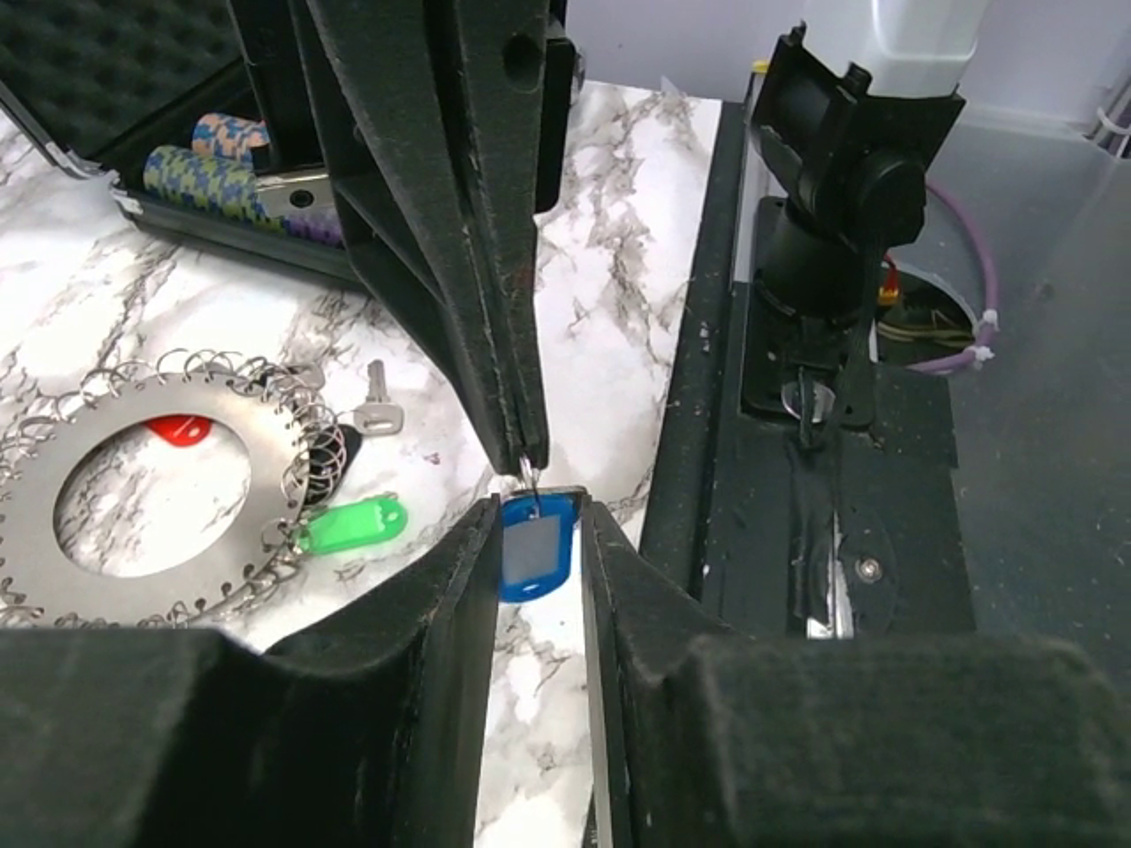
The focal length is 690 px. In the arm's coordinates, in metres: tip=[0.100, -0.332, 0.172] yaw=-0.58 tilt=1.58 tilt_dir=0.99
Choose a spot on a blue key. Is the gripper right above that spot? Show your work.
Blue key: pixel (536, 545)
Going straight down, the gripper lands at: (541, 562)
Error right in the picture ~ -0.001 m
Error up in the picture ~ 0.004 m
Picture right, in the arm's axes = (cos(yaw), sin(yaw)) = (cos(-0.58), sin(-0.58)) = (0.836, -0.548)
Picture up, in the arm's axes = (-sin(yaw), cos(yaw)) = (0.548, 0.836)
Move = error right * picture right + error up * picture up = -0.001 * (0.836, -0.548) + 0.004 * (0.548, 0.836) = (0.001, 0.004) m
Goal = tip + move = (0.100, -0.332) + (0.001, 0.004) = (0.101, -0.328) m
Length of the move = sqrt(0.001**2 + 0.004**2) = 0.004 m
Lined up (within 0.02 m)? 0.004 < 0.02, so yes
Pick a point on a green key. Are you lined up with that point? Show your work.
Green key: pixel (354, 527)
Going straight down, the gripper lands at: (541, 562)
Error right in the picture ~ -0.088 m
Error up in the picture ~ 0.088 m
Picture right, in the arm's axes = (cos(yaw), sin(yaw)) = (cos(-0.58), sin(-0.58)) = (0.836, -0.548)
Picture up, in the arm's axes = (-sin(yaw), cos(yaw)) = (0.548, 0.836)
Move = error right * picture right + error up * picture up = -0.088 * (0.836, -0.548) + 0.088 * (0.548, 0.836) = (-0.025, 0.122) m
Goal = tip + move = (0.100, -0.332) + (-0.025, 0.122) = (0.075, -0.210) m
Length of the move = sqrt((-0.025)**2 + 0.122**2) = 0.125 m
Lined up (within 0.02 m)? 0.125 >= 0.02, so no
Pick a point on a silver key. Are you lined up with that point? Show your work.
Silver key: pixel (377, 412)
Going straight down, the gripper lands at: (541, 562)
Error right in the picture ~ -0.091 m
Error up in the picture ~ 0.158 m
Picture right, in the arm's axes = (cos(yaw), sin(yaw)) = (cos(-0.58), sin(-0.58)) = (0.836, -0.548)
Picture up, in the arm's axes = (-sin(yaw), cos(yaw)) = (0.548, 0.836)
Move = error right * picture right + error up * picture up = -0.091 * (0.836, -0.548) + 0.158 * (0.548, 0.836) = (0.011, 0.182) m
Goal = tip + move = (0.100, -0.332) + (0.011, 0.182) = (0.111, -0.150) m
Length of the move = sqrt(0.011**2 + 0.182**2) = 0.182 m
Lined up (within 0.02 m)? 0.182 >= 0.02, so no
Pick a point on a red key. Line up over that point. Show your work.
Red key: pixel (177, 428)
Going straight down, the gripper lands at: (541, 562)
Error right in the picture ~ -0.188 m
Error up in the picture ~ 0.142 m
Picture right, in the arm's axes = (cos(yaw), sin(yaw)) = (cos(-0.58), sin(-0.58)) = (0.836, -0.548)
Picture up, in the arm's axes = (-sin(yaw), cos(yaw)) = (0.548, 0.836)
Move = error right * picture right + error up * picture up = -0.188 * (0.836, -0.548) + 0.142 * (0.548, 0.836) = (-0.079, 0.222) m
Goal = tip + move = (0.100, -0.332) + (-0.079, 0.222) = (0.021, -0.110) m
Length of the move = sqrt((-0.079)**2 + 0.222**2) = 0.236 m
Already lined up (within 0.02 m)? 0.236 >= 0.02, so no
